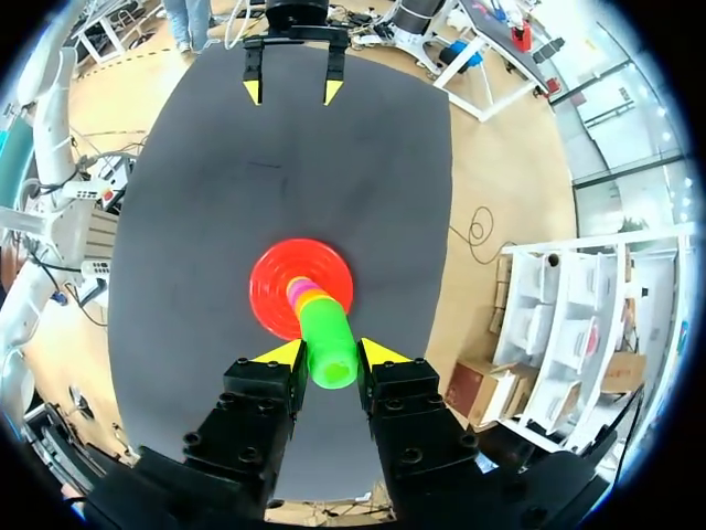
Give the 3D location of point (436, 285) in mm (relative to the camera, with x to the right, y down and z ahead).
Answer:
(188, 53, 431)

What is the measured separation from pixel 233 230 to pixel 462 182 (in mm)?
1439

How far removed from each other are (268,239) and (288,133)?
0.671ft

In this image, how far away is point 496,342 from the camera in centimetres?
134.2

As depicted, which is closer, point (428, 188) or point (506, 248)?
point (428, 188)

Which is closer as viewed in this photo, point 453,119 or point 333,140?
point 333,140

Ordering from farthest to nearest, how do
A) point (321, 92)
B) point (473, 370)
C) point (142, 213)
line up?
1. point (473, 370)
2. point (321, 92)
3. point (142, 213)

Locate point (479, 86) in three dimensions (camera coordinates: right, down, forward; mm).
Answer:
(1290, -1597, 1434)

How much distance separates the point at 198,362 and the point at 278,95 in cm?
55.0

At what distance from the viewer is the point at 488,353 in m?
1.331

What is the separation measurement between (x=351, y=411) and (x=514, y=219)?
5.740 feet

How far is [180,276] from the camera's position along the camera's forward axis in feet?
1.138

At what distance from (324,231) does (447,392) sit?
1.490 m

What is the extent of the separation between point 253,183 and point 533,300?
69.24 inches

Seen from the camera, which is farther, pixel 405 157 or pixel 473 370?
pixel 473 370

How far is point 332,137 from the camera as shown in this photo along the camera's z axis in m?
0.401

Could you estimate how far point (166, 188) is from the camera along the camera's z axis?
34.2 centimetres

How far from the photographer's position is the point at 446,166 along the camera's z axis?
1.454ft

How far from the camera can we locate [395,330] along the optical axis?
0.414m

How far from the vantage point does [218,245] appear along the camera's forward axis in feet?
1.187

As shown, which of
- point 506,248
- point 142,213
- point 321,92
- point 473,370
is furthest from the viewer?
point 506,248

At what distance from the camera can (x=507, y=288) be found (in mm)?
1316

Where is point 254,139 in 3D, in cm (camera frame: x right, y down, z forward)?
(-16.1, -22.1, 37.5)
